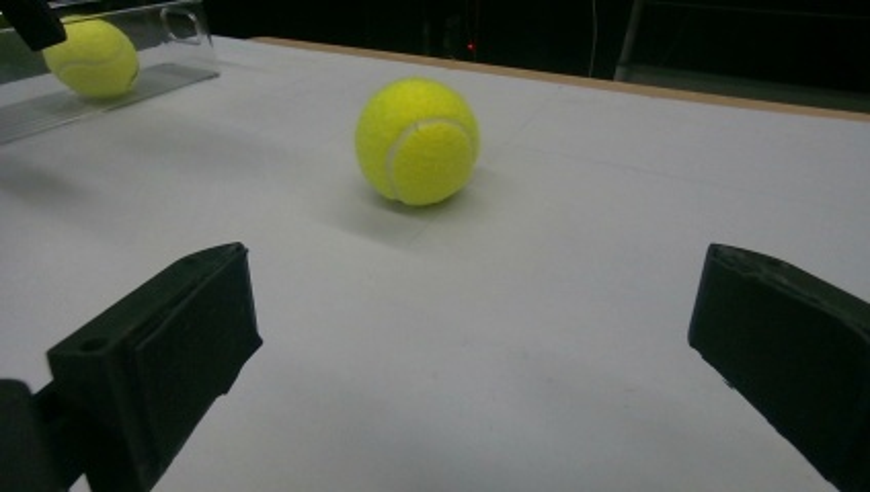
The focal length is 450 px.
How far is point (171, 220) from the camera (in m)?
0.246
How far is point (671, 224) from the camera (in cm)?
23.9
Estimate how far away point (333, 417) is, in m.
0.150
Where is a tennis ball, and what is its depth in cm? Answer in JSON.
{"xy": [417, 138], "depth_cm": 21.1}
